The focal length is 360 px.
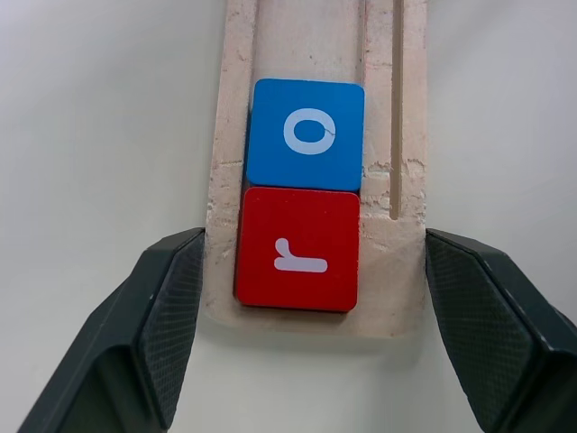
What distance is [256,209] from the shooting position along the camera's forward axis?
95 millimetres

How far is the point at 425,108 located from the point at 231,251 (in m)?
0.07

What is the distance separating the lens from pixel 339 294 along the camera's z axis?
0.09 m

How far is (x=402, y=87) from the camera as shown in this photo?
10.5cm

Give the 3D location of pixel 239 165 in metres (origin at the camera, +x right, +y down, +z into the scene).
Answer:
(-0.015, -0.015, 0.103)

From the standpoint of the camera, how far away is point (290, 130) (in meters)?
0.10

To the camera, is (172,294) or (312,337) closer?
(172,294)

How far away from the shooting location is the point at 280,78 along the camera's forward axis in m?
0.10

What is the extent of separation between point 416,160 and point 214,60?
0.241ft

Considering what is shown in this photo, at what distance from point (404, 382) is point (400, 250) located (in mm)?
37

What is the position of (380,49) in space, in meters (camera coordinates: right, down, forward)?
(0.028, -0.052, 0.108)

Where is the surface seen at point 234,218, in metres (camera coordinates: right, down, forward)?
(-0.015, 0.000, 0.100)

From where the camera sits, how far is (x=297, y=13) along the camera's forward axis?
112 mm

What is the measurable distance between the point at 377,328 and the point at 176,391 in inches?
2.07

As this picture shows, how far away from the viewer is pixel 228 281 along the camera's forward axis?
0.10 metres

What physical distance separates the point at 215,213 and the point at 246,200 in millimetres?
11

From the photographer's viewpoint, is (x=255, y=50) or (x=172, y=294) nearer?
(x=172, y=294)

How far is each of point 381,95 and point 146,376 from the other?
3.71 inches

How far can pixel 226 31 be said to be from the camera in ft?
0.37

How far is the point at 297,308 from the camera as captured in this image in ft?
0.30

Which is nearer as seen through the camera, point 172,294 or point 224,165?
point 172,294
